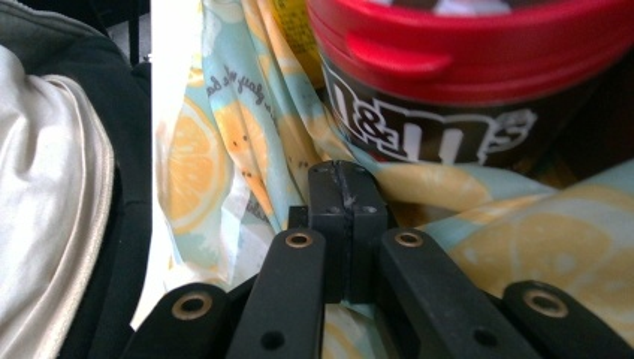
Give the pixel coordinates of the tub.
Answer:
(465, 90)

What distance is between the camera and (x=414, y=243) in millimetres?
71

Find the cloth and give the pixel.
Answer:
(202, 157)

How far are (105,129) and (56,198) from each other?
7.3 cm

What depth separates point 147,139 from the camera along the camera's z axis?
0.224 metres

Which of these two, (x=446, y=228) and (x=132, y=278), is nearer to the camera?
(x=446, y=228)

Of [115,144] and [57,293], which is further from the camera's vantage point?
[115,144]

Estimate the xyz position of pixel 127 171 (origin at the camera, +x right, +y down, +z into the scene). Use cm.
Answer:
(-11.7, -0.5, 20.1)

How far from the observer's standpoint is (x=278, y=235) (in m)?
0.073

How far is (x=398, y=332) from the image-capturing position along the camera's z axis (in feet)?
0.228

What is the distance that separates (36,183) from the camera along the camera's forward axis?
6.20 inches

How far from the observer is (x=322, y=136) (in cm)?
10.7

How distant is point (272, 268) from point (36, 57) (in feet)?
1.087

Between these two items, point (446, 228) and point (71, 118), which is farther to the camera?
point (71, 118)

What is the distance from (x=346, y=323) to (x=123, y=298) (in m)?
0.127

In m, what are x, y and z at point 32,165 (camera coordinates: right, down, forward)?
(-0.144, -0.007, 0.163)

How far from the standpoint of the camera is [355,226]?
0.077 metres

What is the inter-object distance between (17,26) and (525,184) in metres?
0.348

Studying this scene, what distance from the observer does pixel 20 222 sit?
5.79 inches
